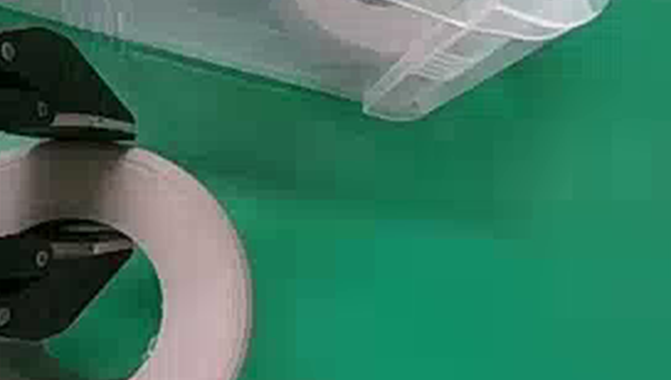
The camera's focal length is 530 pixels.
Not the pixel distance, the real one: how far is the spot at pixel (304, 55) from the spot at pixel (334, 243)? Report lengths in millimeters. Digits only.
102
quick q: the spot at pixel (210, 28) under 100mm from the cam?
no
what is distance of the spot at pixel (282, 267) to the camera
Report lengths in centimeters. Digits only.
28.4
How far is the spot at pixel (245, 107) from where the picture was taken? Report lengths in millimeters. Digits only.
296
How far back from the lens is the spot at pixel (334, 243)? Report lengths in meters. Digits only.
0.296
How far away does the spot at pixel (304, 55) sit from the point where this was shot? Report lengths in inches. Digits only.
10.6
